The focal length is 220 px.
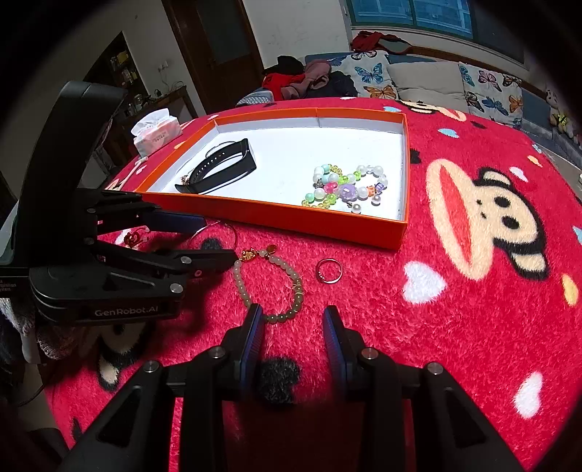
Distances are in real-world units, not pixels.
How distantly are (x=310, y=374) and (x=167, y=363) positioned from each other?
0.317 ft

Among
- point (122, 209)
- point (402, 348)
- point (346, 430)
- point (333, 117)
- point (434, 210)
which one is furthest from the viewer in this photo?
point (333, 117)

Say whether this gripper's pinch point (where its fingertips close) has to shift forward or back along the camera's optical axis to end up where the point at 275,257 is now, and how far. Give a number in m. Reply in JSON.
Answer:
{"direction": "forward", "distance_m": 0.033}

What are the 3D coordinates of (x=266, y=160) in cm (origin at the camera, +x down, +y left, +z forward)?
(-10.5, 2.9, 24.3)

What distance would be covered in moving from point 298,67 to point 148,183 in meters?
1.487

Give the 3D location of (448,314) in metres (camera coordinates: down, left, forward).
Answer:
(0.039, -0.095, 0.108)

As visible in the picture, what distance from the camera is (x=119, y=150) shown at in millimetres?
2080

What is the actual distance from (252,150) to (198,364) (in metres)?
0.255

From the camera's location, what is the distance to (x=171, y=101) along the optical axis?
1.748 metres

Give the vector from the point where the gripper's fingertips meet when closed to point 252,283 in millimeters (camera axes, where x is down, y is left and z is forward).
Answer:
(-14, 28, 23)

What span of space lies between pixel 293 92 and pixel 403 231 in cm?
142.8

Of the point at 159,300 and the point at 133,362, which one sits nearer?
the point at 159,300

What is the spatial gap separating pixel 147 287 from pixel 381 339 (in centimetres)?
12.6

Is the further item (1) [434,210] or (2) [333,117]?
(2) [333,117]

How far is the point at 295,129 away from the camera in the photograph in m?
0.281

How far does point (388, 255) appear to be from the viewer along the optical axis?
14.3 cm

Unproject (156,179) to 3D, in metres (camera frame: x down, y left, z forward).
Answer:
(-0.099, 0.186, 0.255)

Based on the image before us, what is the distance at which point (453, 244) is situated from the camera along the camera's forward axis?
134 millimetres

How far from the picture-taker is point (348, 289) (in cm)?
13.6

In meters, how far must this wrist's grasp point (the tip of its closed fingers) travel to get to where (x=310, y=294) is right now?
0.018

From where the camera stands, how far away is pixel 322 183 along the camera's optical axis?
18.7 cm

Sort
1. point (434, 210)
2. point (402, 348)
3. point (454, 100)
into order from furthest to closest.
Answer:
point (454, 100)
point (434, 210)
point (402, 348)

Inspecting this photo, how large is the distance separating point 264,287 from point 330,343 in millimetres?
65

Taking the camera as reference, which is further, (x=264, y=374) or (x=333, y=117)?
(x=333, y=117)

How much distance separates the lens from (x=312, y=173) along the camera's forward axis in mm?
210

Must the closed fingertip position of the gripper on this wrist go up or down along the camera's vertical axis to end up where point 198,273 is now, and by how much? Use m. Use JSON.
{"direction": "up", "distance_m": 0.021}

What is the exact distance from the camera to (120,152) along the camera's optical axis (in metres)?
2.105
